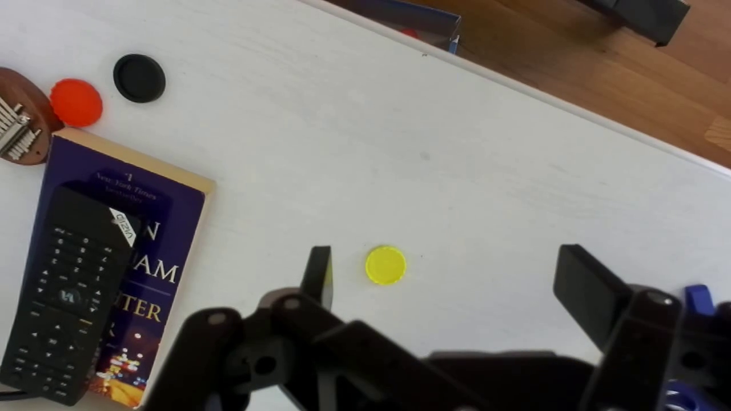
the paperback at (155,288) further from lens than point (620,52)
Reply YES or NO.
NO
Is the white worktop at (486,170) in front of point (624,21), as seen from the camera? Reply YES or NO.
YES
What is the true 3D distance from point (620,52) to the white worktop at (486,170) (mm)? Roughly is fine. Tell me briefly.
The 3D distance between point (620,52) and the white worktop at (486,170) comes to 786 mm.
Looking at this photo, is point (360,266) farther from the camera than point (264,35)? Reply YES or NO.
YES
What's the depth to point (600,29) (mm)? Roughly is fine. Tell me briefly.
In this image, the depth of point (600,29) is roughly 869 mm.
